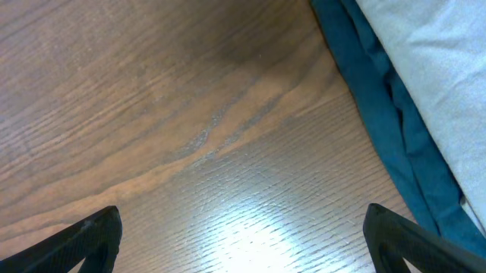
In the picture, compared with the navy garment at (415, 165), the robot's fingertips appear lower.
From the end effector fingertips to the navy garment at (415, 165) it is 16.9 cm.
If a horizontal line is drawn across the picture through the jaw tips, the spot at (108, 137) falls above it.
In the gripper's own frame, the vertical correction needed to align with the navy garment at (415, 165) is 3.0 cm down.
